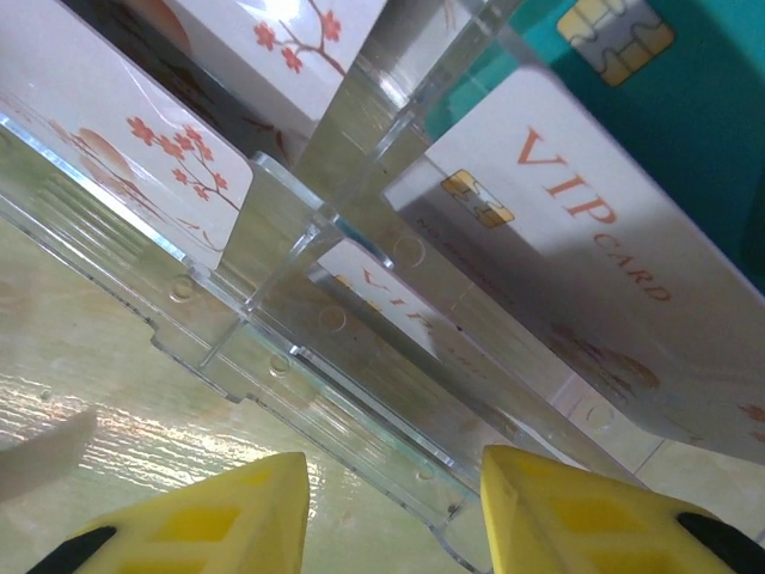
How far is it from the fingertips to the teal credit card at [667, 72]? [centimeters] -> 8.0 centimeters
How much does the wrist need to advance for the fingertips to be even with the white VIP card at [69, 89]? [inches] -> 0.7 inches
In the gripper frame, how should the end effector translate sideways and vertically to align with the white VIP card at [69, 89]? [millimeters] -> left: 57 millimeters, up: 70 millimeters
